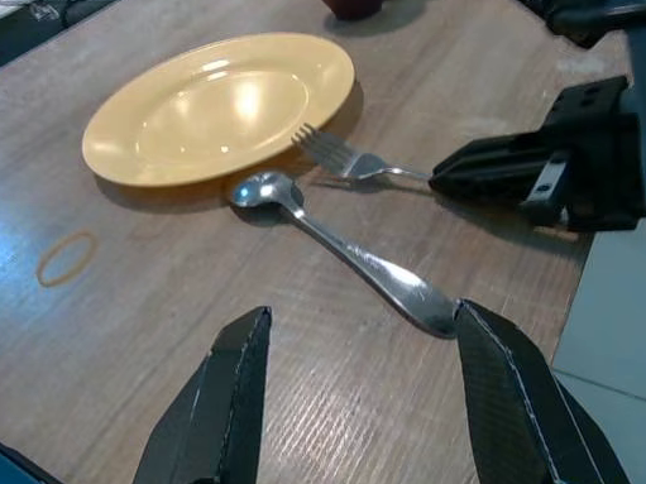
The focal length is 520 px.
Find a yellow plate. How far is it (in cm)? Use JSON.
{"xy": [147, 127], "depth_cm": 40.4}
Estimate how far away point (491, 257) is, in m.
0.250
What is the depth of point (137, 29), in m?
0.601
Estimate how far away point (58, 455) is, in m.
0.219
